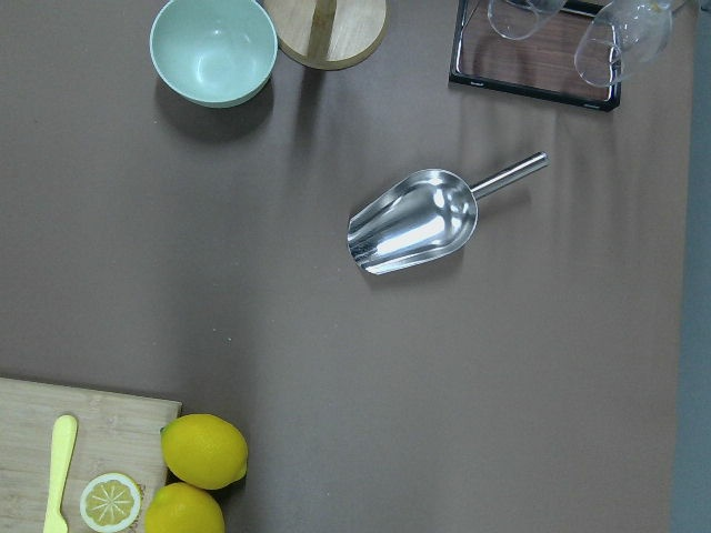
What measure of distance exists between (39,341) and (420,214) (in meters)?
0.433

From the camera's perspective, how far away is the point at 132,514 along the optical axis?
0.513m

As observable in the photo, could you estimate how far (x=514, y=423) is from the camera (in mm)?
581

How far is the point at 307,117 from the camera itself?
607 mm

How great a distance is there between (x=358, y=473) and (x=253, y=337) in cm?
18.7

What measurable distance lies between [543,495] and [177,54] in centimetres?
64.2

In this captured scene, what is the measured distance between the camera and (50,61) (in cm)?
58.8

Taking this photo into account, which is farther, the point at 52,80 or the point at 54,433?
the point at 52,80

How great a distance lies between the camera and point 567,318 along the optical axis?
60.3 cm

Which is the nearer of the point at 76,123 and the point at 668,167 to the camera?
the point at 76,123

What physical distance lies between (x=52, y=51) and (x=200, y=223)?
265 millimetres

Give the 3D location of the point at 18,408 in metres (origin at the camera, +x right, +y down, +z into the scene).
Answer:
(-0.345, 0.146, 0.521)

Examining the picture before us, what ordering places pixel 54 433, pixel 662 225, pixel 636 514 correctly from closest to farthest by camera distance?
1. pixel 54 433
2. pixel 636 514
3. pixel 662 225

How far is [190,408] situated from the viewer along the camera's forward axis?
0.552 meters

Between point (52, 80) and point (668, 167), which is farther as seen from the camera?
point (668, 167)

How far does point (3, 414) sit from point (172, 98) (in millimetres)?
382

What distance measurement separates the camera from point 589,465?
1.912 ft

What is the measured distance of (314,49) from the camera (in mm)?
610

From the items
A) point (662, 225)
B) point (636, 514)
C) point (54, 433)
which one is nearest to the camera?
point (54, 433)

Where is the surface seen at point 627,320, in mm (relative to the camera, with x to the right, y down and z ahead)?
(321, 66, 609)

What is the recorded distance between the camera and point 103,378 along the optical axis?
548mm

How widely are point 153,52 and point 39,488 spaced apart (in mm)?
461

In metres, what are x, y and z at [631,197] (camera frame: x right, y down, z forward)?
(0.337, -0.083, 0.631)
